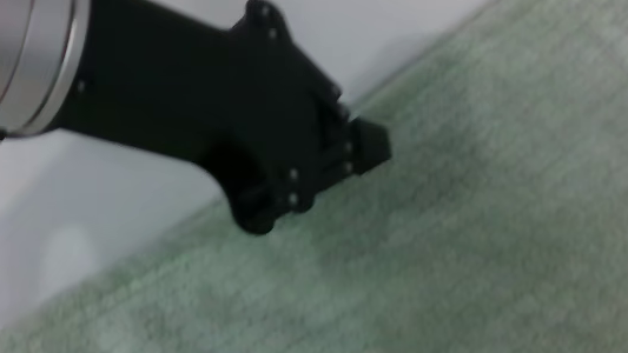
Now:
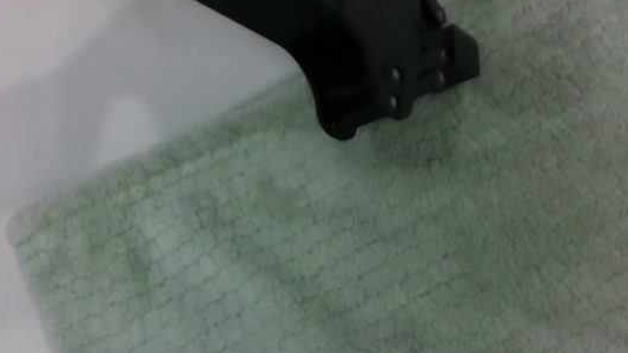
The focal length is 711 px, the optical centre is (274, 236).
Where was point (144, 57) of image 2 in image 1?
[96, 186]
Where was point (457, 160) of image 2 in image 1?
[371, 259]
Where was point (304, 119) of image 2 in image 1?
[237, 232]
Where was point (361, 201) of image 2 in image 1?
[290, 302]
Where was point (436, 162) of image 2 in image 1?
[352, 262]
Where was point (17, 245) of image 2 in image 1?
out of view
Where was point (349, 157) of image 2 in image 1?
[276, 263]
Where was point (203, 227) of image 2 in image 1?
[151, 338]
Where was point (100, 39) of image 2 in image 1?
[58, 173]
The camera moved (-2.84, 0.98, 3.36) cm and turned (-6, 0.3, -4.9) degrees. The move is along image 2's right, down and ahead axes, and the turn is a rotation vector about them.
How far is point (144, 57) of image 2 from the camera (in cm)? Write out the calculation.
In image 1: (96, 186)
Lens distortion: small
Without the rotation = (96, 186) rotated by (6, -0.3, 4.9) degrees = (98, 95)
Shift in x = 98 − 144 = -46 px
Pixels from centre = 98 − 274 = -176 px
Depth = (focal length × move right − pixels from centre × move ahead) / shift = (711 × (-2.84) − (-176) × 3.36) / (-46) = (-2019.24 − (-591.36)) / (-46) = -1427.88 / (-46) = 31.0 cm
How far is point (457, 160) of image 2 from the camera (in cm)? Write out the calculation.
In image 1: (371, 259)
Lens distortion: small
Without the rotation = (371, 259) rotated by (6, -0.3, 4.9) degrees = (368, 193)
Shift in x = 368 − 457 = -89 px
Pixels from centre = 368 − 274 = 94 px
Depth = (focal length × move right − pixels from centre × move ahead) / shift = (711 × (-2.84) − 94 × 3.36) / (-89) = (-2019.24 − 315.84) / (-89) = -2335.08 / (-89) = 26.2 cm
